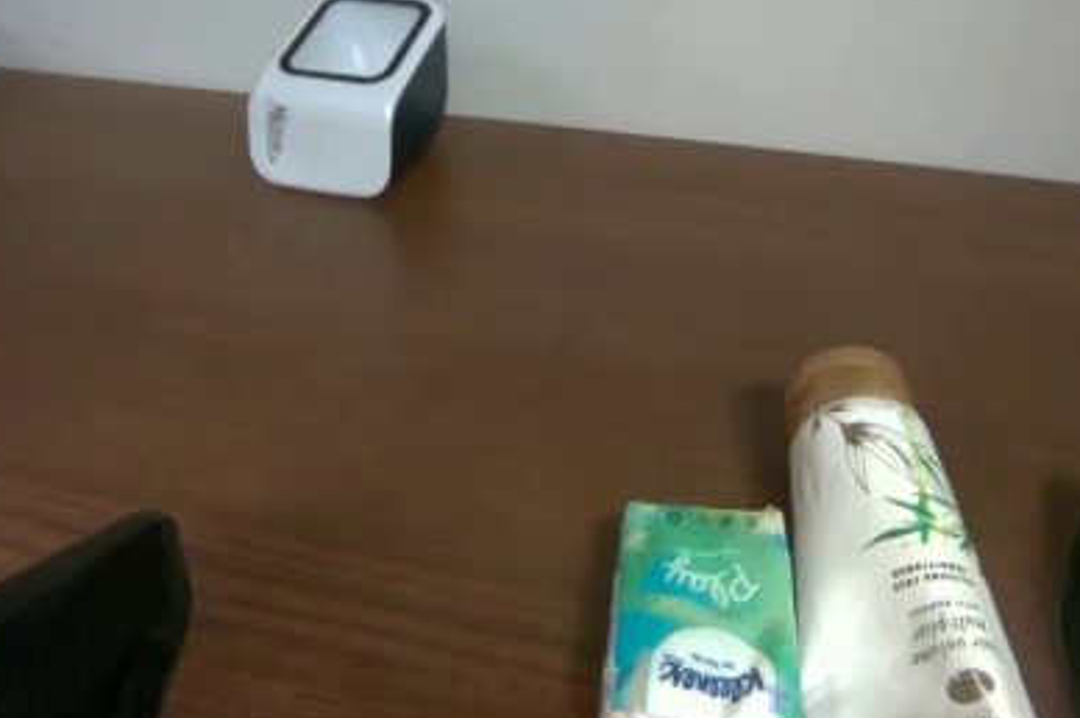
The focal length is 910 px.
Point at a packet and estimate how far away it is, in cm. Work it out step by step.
Location: (700, 655)
Opposite edges: (613, 619), (794, 619)
Apparent size = 794 - 613 = 181 px
Actual size ≈ 5.0 cm
Depth = focal length × actual size / apparent size = 910 × 5.0 / 181 = 25.1 cm
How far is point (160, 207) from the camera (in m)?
0.517
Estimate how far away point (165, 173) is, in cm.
55.3
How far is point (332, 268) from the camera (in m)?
0.469
